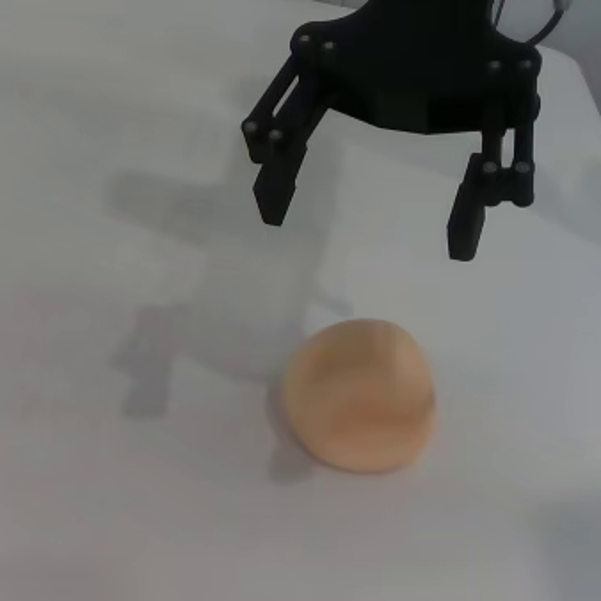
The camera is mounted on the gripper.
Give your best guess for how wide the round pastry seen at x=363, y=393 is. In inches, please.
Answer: 2.5
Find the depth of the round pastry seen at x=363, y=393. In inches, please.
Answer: 17.1
